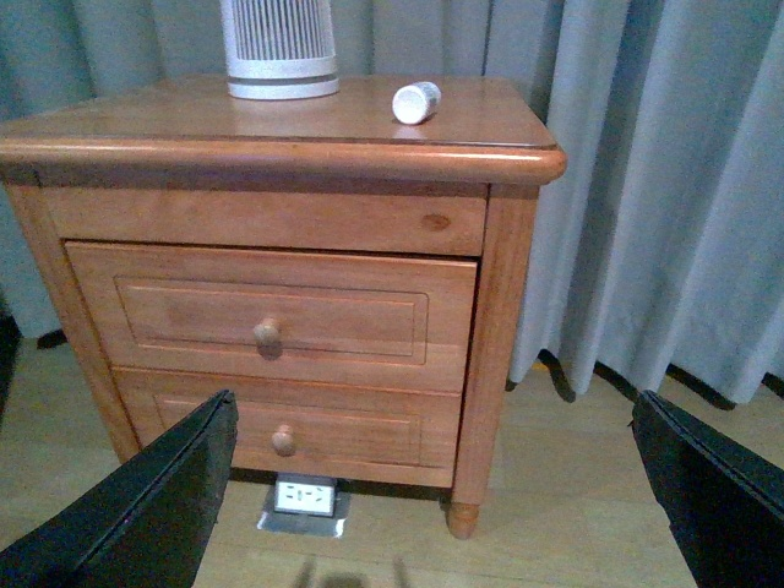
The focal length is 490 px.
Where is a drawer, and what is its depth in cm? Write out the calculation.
Location: (360, 321)
Edge pixels: (88, 305), (469, 327)
Size in the image = sqrt((469 - 88)**2 + (327 - 305)**2) = 382 px
Physical size ~ 36.8 cm
Depth = focal length * physical size / size in the image = 490 * 36.8 / 382 = 47.2 cm
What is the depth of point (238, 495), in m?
0.69
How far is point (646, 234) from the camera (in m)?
0.73
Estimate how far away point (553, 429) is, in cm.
80.1
